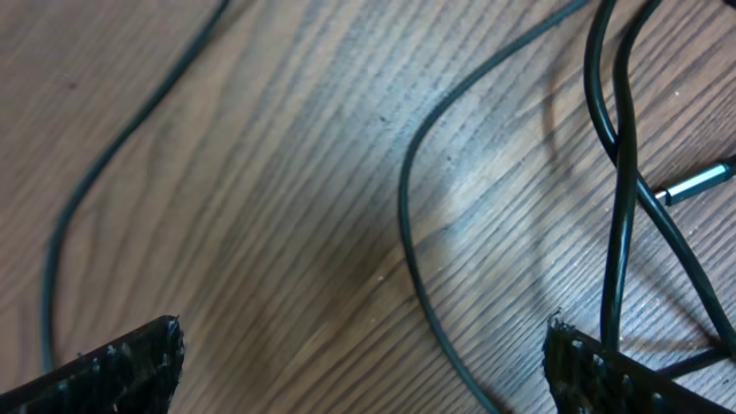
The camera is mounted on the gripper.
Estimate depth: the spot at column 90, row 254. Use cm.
18.1 cm
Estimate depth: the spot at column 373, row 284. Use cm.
16.8 cm
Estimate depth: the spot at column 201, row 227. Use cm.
17.5 cm
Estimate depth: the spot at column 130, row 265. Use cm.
17.9 cm
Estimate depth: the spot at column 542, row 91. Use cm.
15.8 cm
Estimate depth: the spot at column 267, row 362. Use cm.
17.4 cm
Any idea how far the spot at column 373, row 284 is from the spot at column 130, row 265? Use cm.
11.8 cm
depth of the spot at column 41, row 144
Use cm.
18.1 cm
